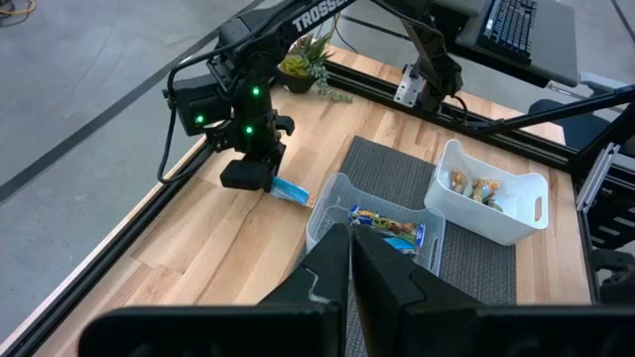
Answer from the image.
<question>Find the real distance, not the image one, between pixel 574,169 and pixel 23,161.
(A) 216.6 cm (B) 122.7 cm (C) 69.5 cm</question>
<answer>A</answer>
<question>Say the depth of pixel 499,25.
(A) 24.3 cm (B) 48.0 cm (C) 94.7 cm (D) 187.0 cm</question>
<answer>C</answer>
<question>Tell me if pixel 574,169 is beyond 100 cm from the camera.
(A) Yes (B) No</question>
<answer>B</answer>
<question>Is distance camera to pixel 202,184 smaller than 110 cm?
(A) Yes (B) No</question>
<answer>A</answer>
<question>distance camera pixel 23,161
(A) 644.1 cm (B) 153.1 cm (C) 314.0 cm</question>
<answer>B</answer>
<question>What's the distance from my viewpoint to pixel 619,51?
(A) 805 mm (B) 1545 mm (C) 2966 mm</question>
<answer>C</answer>
